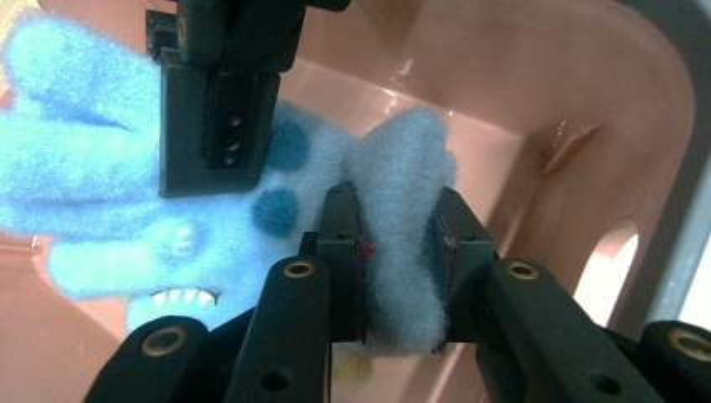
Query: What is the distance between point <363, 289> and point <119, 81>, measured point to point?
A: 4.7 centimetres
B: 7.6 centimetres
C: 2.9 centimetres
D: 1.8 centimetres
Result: B: 7.6 centimetres
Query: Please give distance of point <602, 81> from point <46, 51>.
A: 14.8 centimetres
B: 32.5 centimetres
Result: A: 14.8 centimetres
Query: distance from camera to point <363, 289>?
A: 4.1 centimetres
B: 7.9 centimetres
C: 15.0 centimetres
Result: B: 7.9 centimetres
